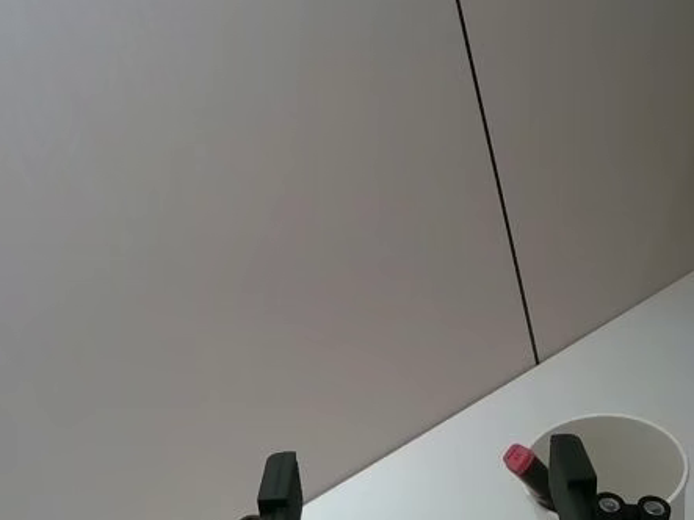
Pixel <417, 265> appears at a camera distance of 540 mm.
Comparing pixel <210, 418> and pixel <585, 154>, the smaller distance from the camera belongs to pixel <210, 418>.
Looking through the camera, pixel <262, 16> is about 447 mm away.
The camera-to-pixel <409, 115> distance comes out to 510 mm.
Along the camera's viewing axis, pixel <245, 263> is 476 mm out.
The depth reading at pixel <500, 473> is 491 mm.
